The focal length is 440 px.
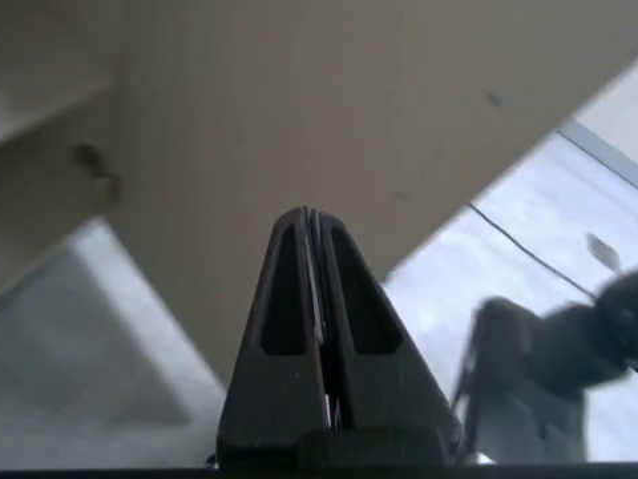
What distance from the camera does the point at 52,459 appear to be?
1.864 ft

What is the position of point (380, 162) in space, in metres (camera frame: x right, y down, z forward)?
(0.050, -0.063, 0.360)

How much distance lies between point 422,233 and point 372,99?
11.4 cm

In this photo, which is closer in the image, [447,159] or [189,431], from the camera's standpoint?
[447,159]

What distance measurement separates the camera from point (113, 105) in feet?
1.753

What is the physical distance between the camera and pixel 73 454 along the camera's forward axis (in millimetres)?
590

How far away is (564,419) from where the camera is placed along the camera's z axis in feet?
1.467

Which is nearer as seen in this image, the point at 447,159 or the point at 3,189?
the point at 447,159

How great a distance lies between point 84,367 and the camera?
65.4 centimetres

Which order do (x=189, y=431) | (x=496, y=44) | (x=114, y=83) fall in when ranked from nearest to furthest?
1. (x=496, y=44)
2. (x=114, y=83)
3. (x=189, y=431)

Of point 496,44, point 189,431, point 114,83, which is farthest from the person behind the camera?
point 189,431

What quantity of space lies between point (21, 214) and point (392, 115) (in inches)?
23.72

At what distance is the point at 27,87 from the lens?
43.6 centimetres

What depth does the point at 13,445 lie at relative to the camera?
0.551 m

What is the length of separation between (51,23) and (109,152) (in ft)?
0.561

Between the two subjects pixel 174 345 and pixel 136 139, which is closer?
pixel 136 139

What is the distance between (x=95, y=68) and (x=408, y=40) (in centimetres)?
38.7

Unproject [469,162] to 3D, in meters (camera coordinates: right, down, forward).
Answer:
(0.107, -0.055, 0.319)

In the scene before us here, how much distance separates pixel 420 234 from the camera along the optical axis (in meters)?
0.361

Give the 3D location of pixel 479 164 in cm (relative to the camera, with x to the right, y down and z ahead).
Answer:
(11.2, -5.3, 31.6)

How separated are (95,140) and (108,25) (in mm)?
179

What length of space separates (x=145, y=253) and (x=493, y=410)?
0.533 meters

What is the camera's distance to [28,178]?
2.173 feet
